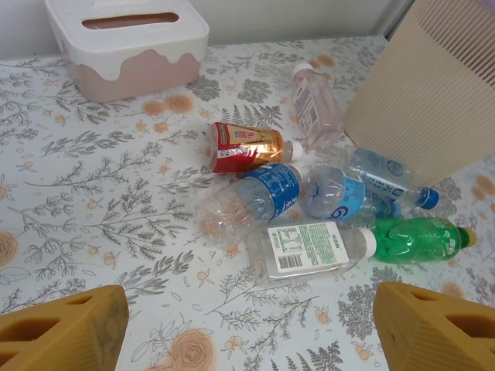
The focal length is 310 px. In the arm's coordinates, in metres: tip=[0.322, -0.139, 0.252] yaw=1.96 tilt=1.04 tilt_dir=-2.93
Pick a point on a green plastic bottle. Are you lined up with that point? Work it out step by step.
Green plastic bottle: pixel (406, 241)
Going straight down, the gripper lands at: (180, 355)
Gap right in the picture ≈ 0.264 m
Gap up in the picture ≈ 0.125 m
Picture right, in the arm's axes = (cos(yaw), sin(yaw)) = (cos(1.96), sin(1.96)) = (-0.379, 0.925)
Picture up, in the arm's axes = (-sin(yaw), cos(yaw)) = (-0.925, -0.379)
Move = gap right × picture right + gap up × picture up = 0.264 × (-0.379, 0.925) + 0.125 × (-0.925, -0.379) = (-0.216, 0.197) m
Goal = tip + move = (0.322, -0.139) + (-0.216, 0.197) = (0.106, 0.058) m
Length of the move = √((-0.216)² + 0.197²) = 0.292 m
Lined up (within 0.02 m)? 0.292 ≥ 0.02, so no
